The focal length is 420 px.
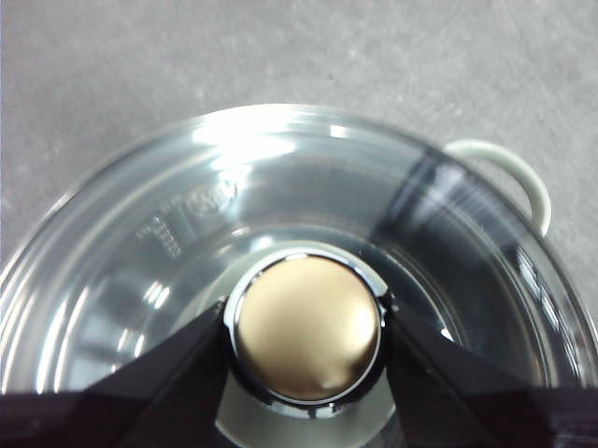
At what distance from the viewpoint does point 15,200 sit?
348mm

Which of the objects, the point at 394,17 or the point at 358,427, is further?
the point at 394,17

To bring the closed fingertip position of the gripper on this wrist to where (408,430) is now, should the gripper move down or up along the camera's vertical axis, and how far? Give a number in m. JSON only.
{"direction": "down", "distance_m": 0.022}

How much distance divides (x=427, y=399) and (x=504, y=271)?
0.135 metres

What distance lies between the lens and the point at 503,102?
16.22 inches

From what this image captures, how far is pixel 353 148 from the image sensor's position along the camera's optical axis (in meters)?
0.224

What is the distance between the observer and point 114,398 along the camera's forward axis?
2.65 inches

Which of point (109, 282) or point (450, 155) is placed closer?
point (109, 282)

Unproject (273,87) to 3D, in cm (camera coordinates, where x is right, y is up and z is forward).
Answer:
(-3.1, 13.2, 40.8)

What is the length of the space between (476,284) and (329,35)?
325 mm

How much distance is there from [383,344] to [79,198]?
0.500 feet

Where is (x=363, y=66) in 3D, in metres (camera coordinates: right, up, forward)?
(0.058, 0.157, 0.423)

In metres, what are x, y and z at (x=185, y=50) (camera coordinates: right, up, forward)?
(-0.119, 0.172, 0.422)

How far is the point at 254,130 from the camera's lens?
0.218 m

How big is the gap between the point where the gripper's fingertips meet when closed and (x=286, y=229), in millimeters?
107

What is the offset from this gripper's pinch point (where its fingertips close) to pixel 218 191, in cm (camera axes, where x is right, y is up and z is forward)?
(-4.5, 4.4, 8.5)

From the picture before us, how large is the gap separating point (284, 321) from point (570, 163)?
380mm

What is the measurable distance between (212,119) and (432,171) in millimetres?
116

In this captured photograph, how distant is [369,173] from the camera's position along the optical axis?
226 millimetres

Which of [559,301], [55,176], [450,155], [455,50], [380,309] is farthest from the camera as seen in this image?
[455,50]

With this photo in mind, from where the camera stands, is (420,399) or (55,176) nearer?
(420,399)

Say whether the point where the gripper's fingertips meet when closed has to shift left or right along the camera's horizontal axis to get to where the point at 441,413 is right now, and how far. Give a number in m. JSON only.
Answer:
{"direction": "right", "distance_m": 0.027}

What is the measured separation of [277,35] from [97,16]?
0.611 feet

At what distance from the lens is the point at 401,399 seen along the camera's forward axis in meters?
0.105

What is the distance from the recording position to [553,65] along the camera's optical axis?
1.424 ft

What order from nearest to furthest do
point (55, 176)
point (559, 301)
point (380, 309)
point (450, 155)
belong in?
1. point (380, 309)
2. point (559, 301)
3. point (450, 155)
4. point (55, 176)

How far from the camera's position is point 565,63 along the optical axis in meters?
0.436
